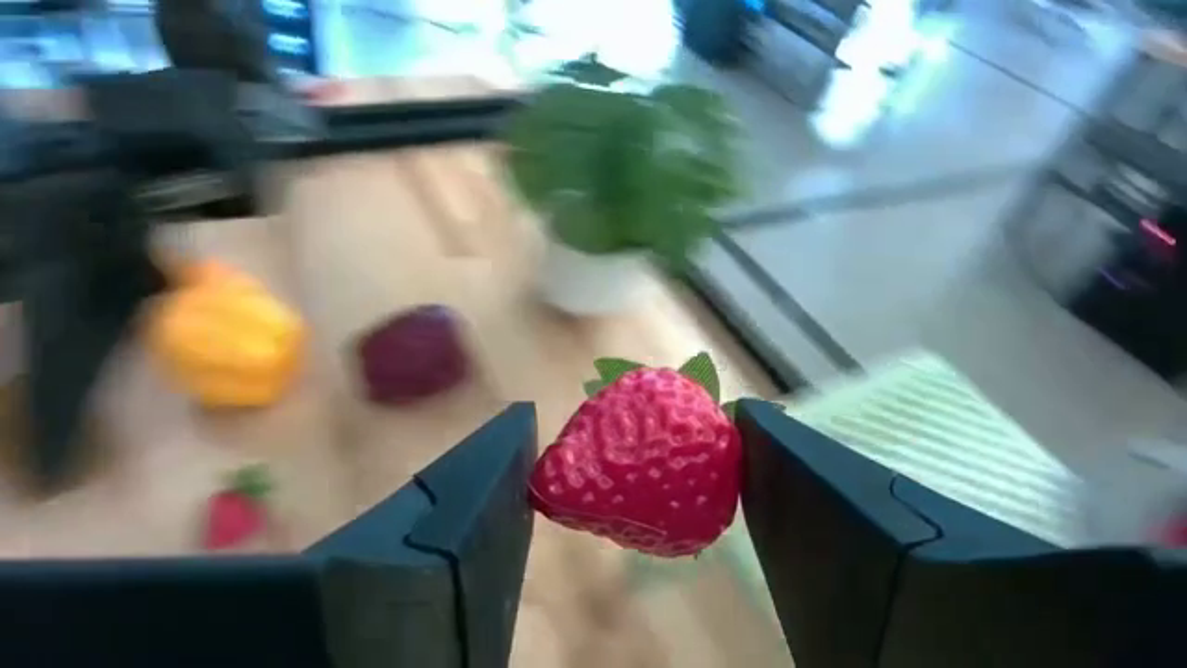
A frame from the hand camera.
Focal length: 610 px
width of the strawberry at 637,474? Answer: 30 mm.
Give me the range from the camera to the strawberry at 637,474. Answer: 92 mm.
